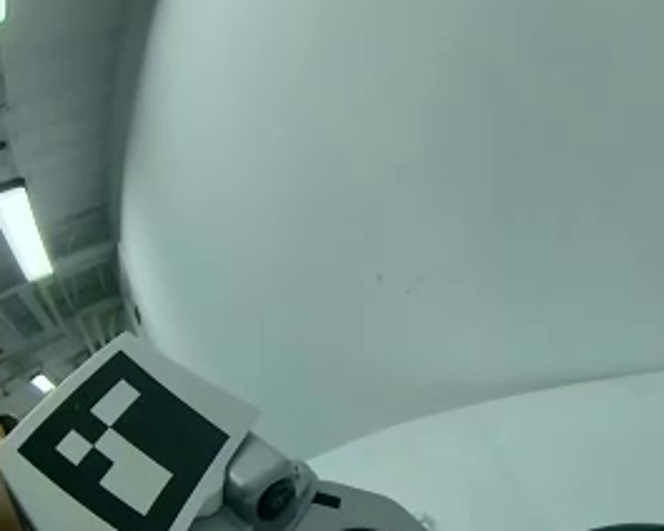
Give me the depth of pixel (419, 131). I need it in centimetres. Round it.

roughly 49 cm

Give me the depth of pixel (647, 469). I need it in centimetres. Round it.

roughly 16 cm

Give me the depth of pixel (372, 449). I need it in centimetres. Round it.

roughly 49 cm

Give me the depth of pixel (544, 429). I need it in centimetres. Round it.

roughly 29 cm

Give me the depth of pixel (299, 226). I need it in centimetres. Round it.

roughly 77 cm

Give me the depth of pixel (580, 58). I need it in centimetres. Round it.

roughly 30 cm

